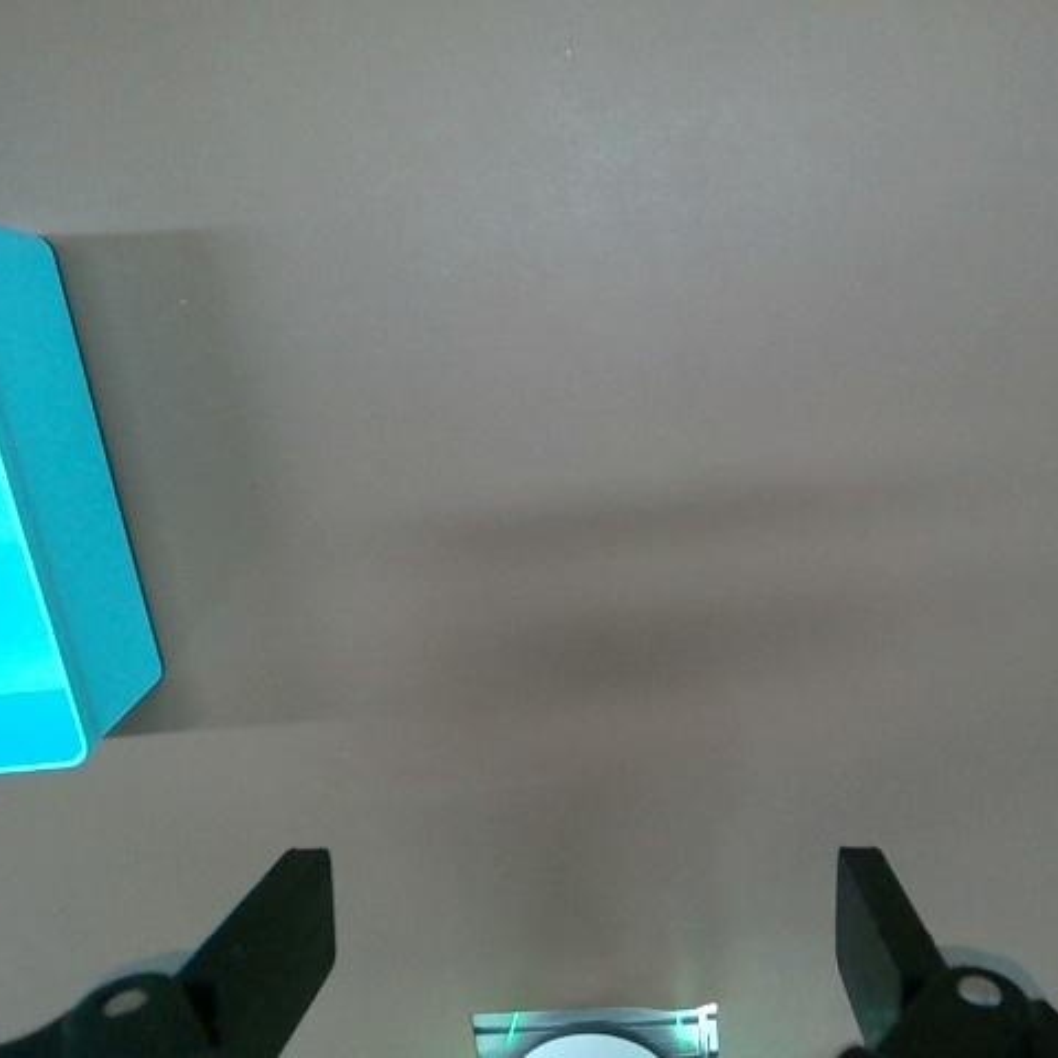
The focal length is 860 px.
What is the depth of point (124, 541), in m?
0.568
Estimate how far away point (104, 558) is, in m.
0.541
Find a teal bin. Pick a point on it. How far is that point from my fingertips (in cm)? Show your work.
Where the fingertips would meet: pixel (588, 861), depth ~ 16.4 cm
Teal bin: pixel (29, 662), depth ~ 59.5 cm
Forward = object depth - fingertip depth = 59.5 - 16.4 = 43.1 cm
Right of the fingertips ~ -42.0 cm
Down from the fingertips ~ 2.5 cm
Straight-line distance = sqrt(forward**2 + right**2 + down**2) = sqrt(43.1**2 + (-42.0)**2 + 2.5**2) = 60.2 cm
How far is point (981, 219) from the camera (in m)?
0.516
